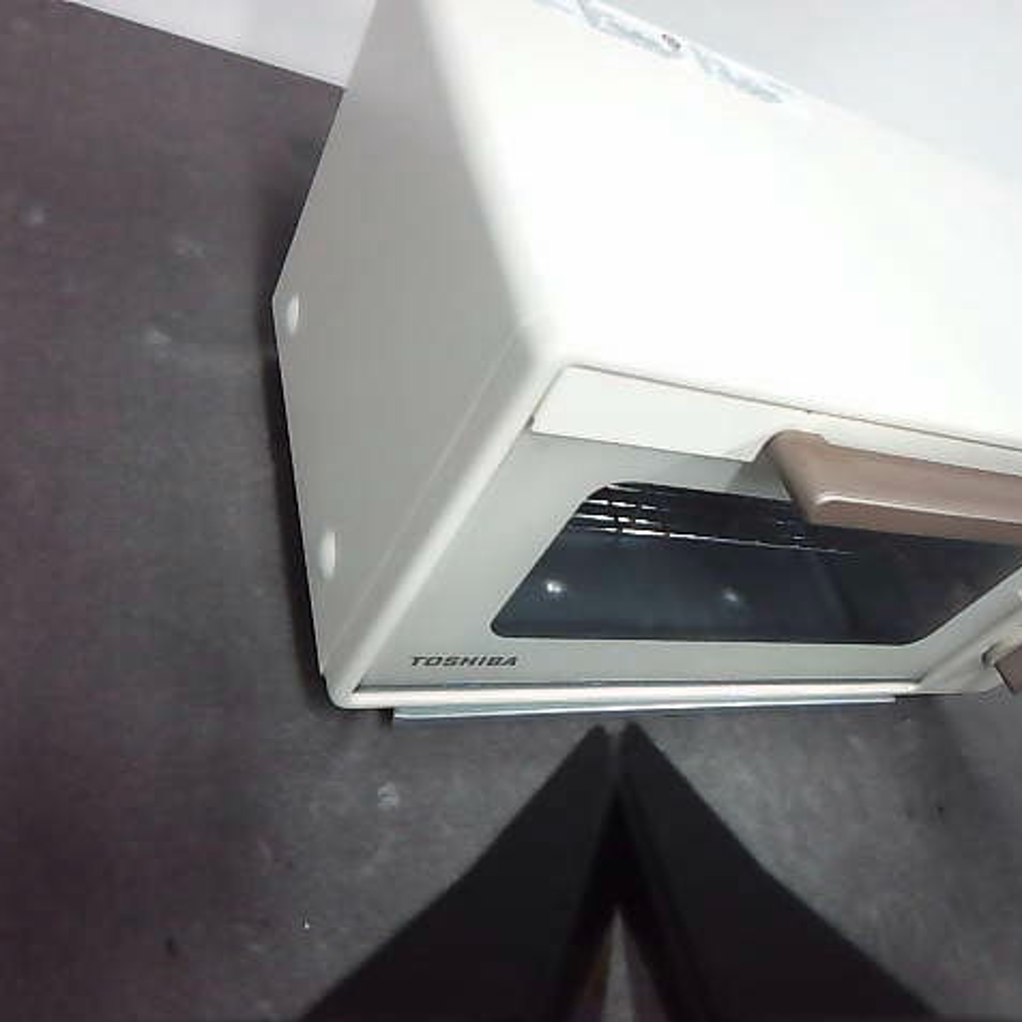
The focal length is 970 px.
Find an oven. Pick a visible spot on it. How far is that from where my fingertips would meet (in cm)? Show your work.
Where the fingertips would meet: pixel (625, 751), depth: about 12.3 cm
Oven: pixel (731, 320), depth: about 27.2 cm
Ahead = object depth - fingertip depth = 27.2 - 12.3 = 14.9 cm
Right of the fingertips: about 3.1 cm
Down from the fingertips: about -8.4 cm
Straight-line distance = sqrt(ahead^2 + right^2 + down^2) = sqrt(14.9^2 + 3.1^2 + (-8.4)^2) = 17.4 cm
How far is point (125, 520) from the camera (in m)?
0.381
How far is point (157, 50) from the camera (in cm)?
59.0
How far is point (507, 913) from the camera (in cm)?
7.9
